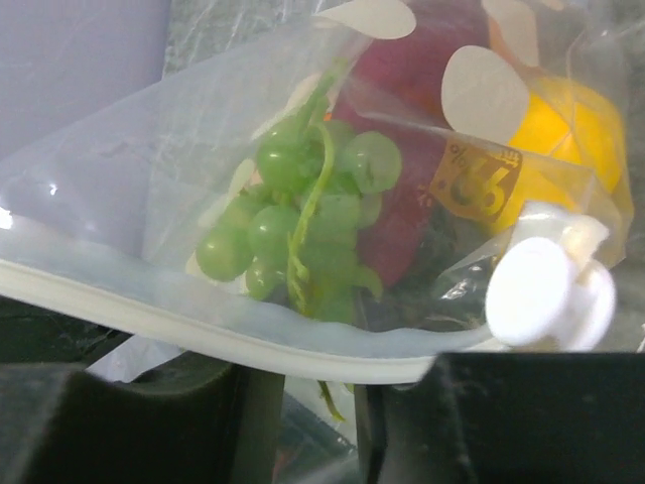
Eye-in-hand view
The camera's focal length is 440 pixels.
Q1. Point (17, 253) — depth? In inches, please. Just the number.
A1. 2.8

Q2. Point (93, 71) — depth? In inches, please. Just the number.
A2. 18.6

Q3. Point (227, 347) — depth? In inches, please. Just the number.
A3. 3.0

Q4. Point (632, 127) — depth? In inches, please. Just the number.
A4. 8.2

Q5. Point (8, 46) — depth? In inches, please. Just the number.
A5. 16.4

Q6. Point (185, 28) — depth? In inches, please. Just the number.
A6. 18.3

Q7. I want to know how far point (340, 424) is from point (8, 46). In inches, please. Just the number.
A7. 17.9

